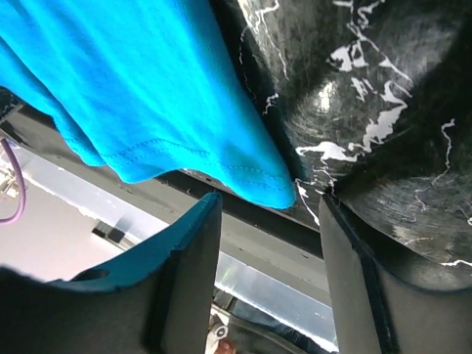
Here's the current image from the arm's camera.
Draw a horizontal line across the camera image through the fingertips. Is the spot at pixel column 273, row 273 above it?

no

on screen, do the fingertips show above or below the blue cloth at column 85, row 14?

below

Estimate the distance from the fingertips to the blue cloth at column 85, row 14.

0.089 m

